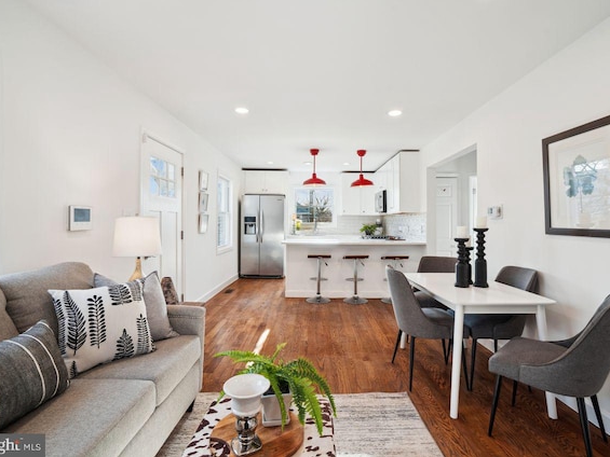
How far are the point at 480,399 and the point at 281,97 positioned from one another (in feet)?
9.94

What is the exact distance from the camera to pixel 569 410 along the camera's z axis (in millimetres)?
2029

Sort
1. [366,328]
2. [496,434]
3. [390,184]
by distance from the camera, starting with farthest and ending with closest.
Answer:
[390,184] → [366,328] → [496,434]

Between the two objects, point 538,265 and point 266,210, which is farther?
point 266,210

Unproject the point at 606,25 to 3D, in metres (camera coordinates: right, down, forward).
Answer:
(1.80, -1.22, 1.80)

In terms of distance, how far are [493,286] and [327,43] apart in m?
2.20

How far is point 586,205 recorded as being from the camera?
1.91 meters

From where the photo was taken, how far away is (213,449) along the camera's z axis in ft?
3.35

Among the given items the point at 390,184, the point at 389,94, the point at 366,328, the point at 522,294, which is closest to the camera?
the point at 522,294

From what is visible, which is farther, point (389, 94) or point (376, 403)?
point (389, 94)

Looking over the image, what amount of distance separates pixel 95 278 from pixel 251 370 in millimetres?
1399

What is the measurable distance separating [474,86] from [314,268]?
330 cm

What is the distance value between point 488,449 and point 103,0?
327 centimetres

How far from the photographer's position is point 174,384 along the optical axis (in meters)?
1.65

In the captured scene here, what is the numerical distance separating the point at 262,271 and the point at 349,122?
4033 millimetres

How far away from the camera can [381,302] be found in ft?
15.8

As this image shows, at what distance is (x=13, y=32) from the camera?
1.79 metres

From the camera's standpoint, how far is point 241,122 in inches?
152

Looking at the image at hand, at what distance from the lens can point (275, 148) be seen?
519 cm

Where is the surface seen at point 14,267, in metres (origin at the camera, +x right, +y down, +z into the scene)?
(-1.60, 0.22, 1.79)

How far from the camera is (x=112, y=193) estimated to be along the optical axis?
8.72ft

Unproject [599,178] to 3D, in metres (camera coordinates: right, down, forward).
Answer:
(1.78, -0.30, 1.83)

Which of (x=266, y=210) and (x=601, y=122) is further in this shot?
(x=266, y=210)
